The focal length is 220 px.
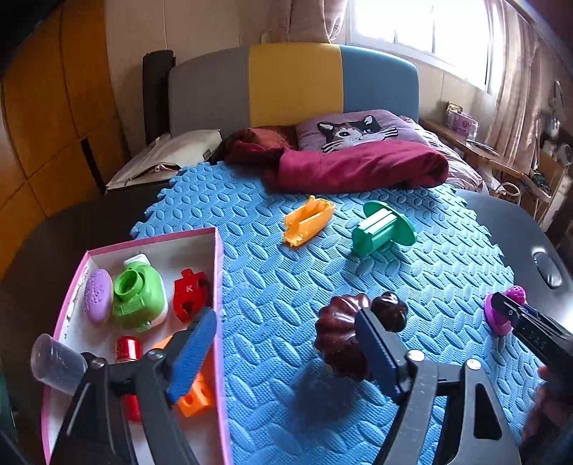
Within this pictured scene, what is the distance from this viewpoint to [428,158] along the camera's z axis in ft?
0.892

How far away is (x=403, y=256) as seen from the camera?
0.220 metres

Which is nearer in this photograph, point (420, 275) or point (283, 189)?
point (420, 275)

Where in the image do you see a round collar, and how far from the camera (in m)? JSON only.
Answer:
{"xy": [128, 282], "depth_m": 0.157}

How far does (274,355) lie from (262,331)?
0.023 meters

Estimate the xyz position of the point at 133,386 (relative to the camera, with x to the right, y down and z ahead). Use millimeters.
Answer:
(-57, 52, 56)

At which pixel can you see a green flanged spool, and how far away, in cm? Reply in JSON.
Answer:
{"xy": [383, 229], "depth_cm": 20.6}

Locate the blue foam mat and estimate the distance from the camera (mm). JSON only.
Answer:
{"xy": [287, 279], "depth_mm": 204}

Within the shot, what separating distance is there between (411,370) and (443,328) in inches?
5.56

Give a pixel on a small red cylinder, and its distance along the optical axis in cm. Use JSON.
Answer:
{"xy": [128, 349], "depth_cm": 12.6}

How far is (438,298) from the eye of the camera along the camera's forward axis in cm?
18.1

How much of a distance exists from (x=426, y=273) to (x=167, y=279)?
0.898 ft

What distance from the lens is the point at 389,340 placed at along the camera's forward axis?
8.2cm

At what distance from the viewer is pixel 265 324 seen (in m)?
0.172

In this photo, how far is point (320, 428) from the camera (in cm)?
11.3

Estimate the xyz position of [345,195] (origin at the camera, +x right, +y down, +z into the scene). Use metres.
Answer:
(0.088, -0.080, 0.304)

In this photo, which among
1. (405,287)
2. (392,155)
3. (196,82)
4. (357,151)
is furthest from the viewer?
(196,82)

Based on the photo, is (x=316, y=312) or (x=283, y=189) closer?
(x=316, y=312)

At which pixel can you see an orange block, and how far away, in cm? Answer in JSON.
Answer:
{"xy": [195, 397], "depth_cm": 10.7}

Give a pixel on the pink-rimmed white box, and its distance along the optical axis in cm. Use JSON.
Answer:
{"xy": [152, 240], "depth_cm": 20.6}

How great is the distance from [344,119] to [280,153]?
52.2 cm

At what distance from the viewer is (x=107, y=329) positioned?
6.15 inches

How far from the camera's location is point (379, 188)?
313 mm
